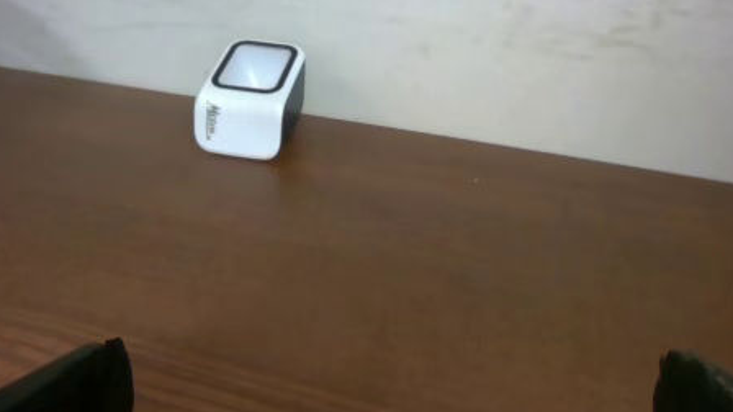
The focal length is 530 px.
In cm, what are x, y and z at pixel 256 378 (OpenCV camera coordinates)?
(-6.3, 9.9, 31.0)

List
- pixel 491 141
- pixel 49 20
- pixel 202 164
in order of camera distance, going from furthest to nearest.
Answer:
pixel 49 20, pixel 491 141, pixel 202 164

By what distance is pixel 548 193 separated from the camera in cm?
52.8

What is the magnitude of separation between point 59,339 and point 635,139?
1.864ft

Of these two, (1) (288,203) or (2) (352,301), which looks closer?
(2) (352,301)

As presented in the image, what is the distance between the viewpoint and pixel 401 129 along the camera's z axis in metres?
0.636

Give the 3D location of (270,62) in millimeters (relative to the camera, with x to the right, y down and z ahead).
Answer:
(-102, -153, 565)

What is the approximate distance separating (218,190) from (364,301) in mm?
195

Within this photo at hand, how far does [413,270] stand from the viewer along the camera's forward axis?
0.407m

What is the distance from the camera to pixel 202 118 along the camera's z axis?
53.3 cm

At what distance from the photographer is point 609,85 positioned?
21.86 inches

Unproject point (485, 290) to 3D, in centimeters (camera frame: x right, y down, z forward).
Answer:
(8.8, 6.2, 39.2)

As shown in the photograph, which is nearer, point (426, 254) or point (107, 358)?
point (107, 358)

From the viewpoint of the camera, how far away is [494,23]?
552 mm

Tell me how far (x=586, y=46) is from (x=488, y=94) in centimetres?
11.3

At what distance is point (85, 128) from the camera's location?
58.4cm

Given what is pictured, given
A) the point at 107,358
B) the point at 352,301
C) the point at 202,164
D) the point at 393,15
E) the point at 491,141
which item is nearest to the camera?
the point at 107,358

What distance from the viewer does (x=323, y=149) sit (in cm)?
57.7

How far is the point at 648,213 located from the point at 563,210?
88 mm

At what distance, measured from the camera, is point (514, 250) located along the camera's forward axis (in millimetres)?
439

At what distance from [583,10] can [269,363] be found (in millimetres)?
451

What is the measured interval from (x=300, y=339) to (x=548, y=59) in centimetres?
40.2

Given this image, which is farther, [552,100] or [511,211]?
[552,100]
